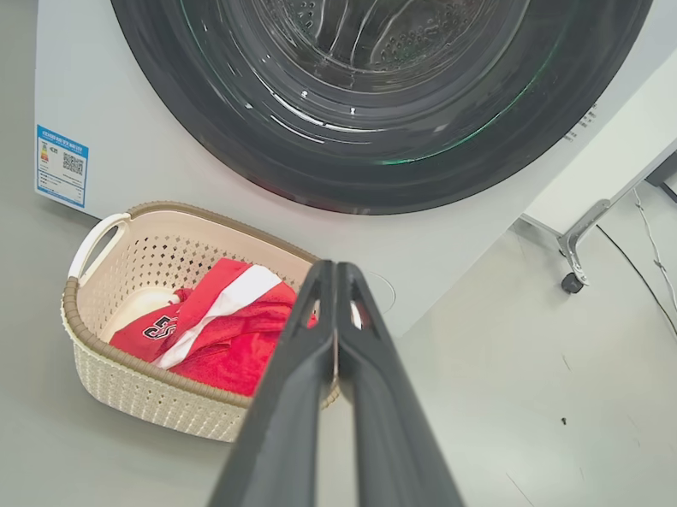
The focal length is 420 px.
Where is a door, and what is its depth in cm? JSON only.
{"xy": [196, 102], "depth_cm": 44.0}
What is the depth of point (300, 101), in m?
0.44
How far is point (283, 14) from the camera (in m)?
0.42
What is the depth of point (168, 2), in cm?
38.7
